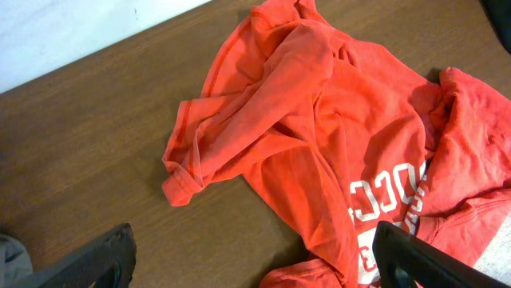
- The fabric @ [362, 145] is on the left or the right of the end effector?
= right
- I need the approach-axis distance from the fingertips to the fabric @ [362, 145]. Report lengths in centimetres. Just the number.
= 23.6
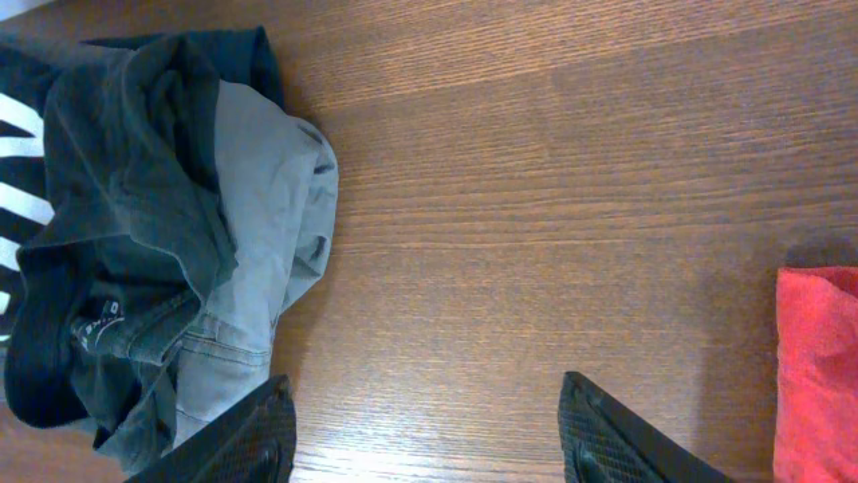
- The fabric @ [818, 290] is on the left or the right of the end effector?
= right
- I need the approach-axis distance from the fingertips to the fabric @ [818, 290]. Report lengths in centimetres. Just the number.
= 10.4
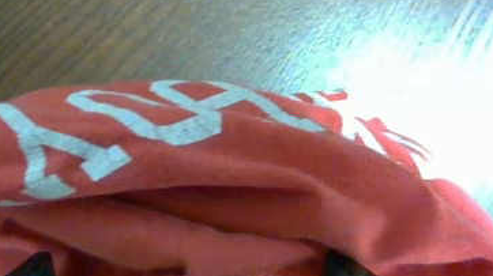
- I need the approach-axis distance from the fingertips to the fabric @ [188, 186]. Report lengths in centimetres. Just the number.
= 0.5
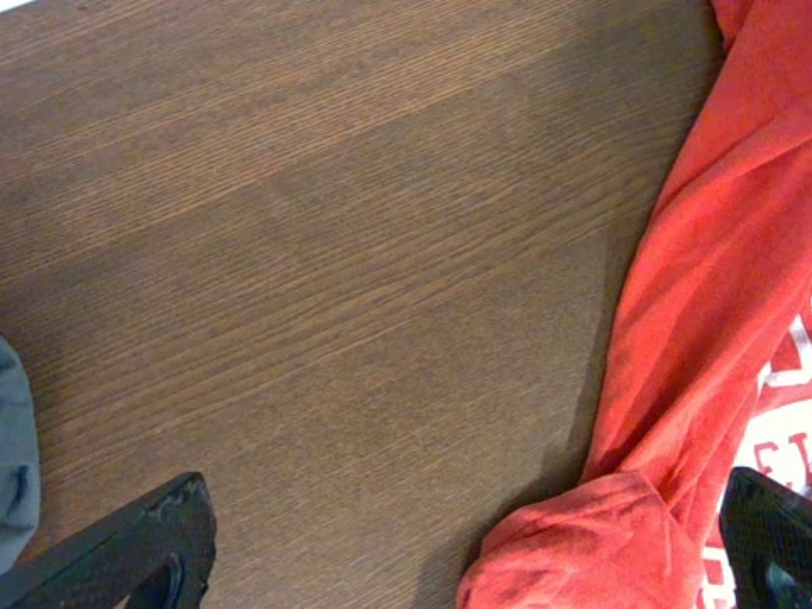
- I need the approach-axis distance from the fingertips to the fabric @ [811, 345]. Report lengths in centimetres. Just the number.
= 18.5
